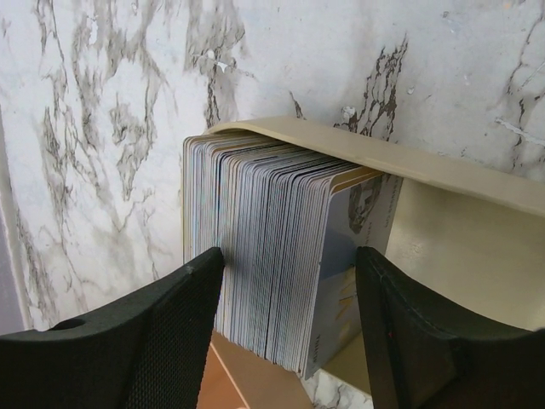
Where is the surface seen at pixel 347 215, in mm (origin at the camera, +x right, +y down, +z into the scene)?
(26, 4, 125)

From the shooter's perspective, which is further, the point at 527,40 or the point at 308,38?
the point at 308,38

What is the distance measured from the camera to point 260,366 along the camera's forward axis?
0.720 feet

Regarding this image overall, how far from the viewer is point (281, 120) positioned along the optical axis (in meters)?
0.167

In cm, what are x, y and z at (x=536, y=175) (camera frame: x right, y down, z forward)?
(10.1, -1.1, 13.1)

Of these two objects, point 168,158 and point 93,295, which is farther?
point 93,295

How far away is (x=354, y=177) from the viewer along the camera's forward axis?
0.409 ft

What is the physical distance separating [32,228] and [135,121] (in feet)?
0.700

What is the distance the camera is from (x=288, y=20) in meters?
0.170

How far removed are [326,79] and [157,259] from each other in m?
0.187

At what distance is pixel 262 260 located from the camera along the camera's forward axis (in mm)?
139

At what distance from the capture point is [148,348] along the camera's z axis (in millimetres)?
81

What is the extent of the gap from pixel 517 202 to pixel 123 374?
10.8cm

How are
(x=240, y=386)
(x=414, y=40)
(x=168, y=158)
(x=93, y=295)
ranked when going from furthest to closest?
(x=93, y=295) → (x=168, y=158) → (x=240, y=386) → (x=414, y=40)

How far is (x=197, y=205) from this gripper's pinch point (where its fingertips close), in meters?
0.041

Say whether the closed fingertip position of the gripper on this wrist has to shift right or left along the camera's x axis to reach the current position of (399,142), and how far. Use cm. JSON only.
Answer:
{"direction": "right", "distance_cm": 4.9}

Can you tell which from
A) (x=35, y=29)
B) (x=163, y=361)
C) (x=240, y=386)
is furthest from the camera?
(x=35, y=29)

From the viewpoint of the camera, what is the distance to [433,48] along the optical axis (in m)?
0.139

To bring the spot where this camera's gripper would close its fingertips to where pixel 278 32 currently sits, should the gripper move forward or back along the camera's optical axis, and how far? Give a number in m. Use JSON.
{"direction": "forward", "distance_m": 0.026}

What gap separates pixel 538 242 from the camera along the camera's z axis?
0.135 meters

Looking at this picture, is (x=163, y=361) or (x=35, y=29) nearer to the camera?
(x=163, y=361)

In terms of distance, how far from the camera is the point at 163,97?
0.230 metres

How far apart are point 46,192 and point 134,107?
158mm

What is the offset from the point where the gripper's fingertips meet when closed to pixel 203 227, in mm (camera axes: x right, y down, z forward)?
(-35, -11, 3)

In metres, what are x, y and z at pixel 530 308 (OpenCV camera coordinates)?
(0.108, 0.043, 0.143)

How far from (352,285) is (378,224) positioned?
2.8 cm

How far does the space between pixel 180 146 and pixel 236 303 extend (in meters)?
0.117
